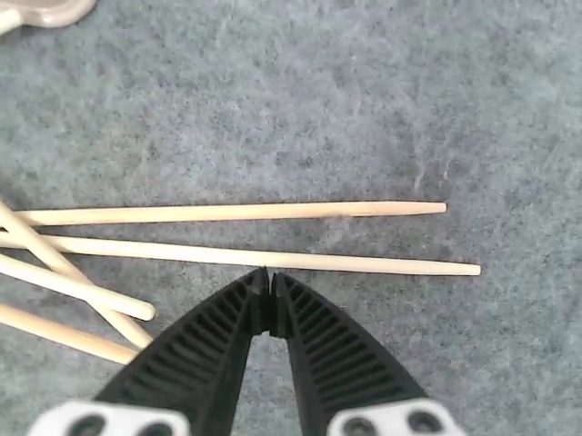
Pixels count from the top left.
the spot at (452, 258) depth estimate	0.162 m
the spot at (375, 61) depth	0.165 m
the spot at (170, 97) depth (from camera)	0.157 m
